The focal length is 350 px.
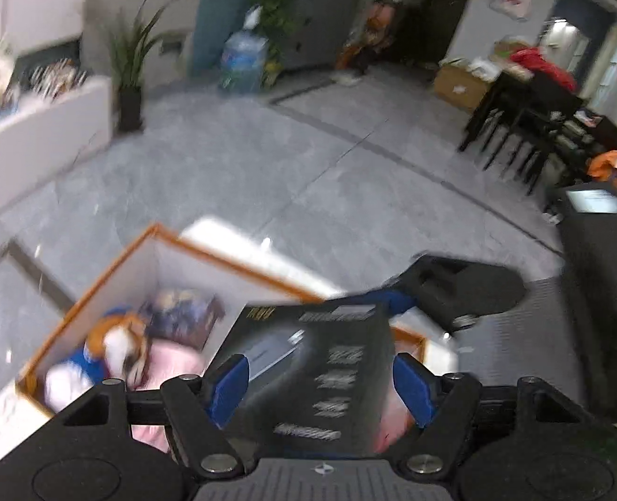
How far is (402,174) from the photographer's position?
1.75 meters

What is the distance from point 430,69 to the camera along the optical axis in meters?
4.34

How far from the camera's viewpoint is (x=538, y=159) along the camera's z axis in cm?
195.0

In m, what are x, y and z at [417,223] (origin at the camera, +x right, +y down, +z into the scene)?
(0.462, -0.121, 1.449)

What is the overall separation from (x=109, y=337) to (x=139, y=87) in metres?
1.52

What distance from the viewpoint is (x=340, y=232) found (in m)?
1.26

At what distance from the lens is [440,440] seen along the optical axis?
62mm

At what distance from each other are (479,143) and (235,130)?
6.474 ft

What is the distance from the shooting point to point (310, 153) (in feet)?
5.47

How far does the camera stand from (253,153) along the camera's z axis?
1.54 meters

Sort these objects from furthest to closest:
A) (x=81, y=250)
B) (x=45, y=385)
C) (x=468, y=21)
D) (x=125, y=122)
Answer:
(x=468, y=21) > (x=125, y=122) > (x=81, y=250) > (x=45, y=385)

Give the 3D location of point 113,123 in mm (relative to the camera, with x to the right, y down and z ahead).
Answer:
(-955, -635, 1444)

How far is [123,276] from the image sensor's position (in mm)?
303

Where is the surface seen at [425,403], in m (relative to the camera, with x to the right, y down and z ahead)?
(0.034, 0.044, 0.091)

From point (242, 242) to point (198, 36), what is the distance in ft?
6.29

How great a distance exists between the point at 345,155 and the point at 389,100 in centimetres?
148.6

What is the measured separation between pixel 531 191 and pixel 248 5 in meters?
2.36

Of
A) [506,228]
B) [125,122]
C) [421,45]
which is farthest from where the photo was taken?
[421,45]

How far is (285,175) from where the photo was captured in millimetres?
1455

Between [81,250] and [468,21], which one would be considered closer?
[81,250]

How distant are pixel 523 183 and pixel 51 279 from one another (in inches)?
109.39

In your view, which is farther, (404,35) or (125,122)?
(404,35)

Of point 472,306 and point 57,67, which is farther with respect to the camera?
point 57,67
